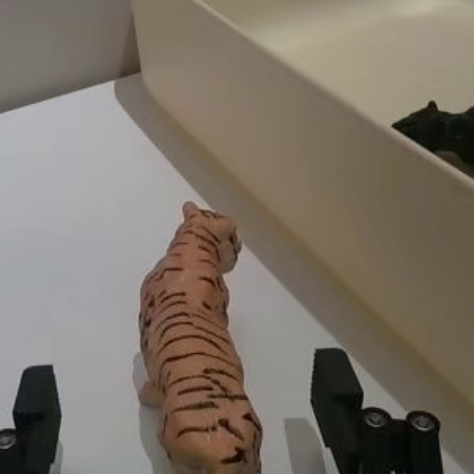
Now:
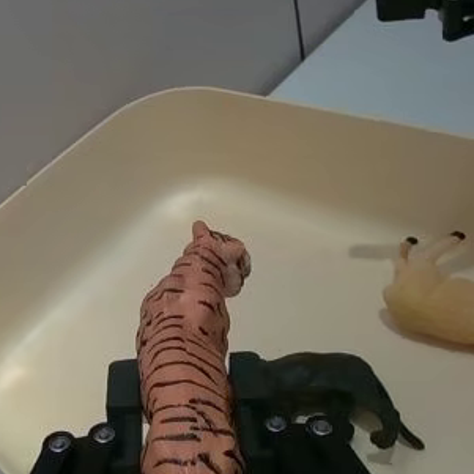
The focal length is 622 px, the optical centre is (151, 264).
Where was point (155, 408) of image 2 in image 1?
moved
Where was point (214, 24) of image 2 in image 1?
out of view
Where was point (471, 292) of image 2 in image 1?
out of view
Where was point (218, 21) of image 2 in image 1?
out of view
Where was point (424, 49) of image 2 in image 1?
out of view
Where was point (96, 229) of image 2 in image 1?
out of view
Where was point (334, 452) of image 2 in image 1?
on the gripper
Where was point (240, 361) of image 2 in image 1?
on the gripper
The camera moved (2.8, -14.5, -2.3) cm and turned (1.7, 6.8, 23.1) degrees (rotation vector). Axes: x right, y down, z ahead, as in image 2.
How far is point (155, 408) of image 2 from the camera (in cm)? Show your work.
Match in image 1: it moved, so can't triangulate
Depth by eye ≈ 15.1 cm
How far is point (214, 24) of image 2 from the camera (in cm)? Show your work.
Match in image 1: out of view, so can't triangulate
Depth by eye ≈ 43.2 cm
